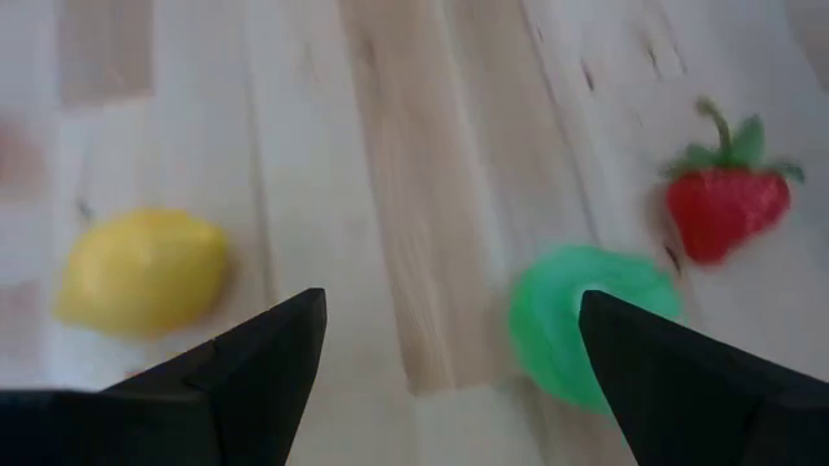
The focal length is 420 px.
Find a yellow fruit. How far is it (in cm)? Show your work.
Position in the image: (145, 271)
Edges: (129, 335), (160, 210)
Size in the image = √((160 − 129)² + (335 − 210)²) = 129 px
Actual size ≈ 4.2 cm
Depth = focal length × actual size / size in the image = 420 × 4.2 / 129 = 13.7 cm
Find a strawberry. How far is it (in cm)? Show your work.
Position in the image: (727, 196)
Edges: (696, 260), (760, 120)
Size in the image = √((760 − 696)² + (260 − 120)²) = 154 px
Actual size ≈ 4.7 cm
Depth = focal length × actual size / size in the image = 420 × 4.7 / 154 = 12.8 cm
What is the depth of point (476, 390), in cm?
14.5
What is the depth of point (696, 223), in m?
0.13
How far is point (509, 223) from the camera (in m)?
0.16
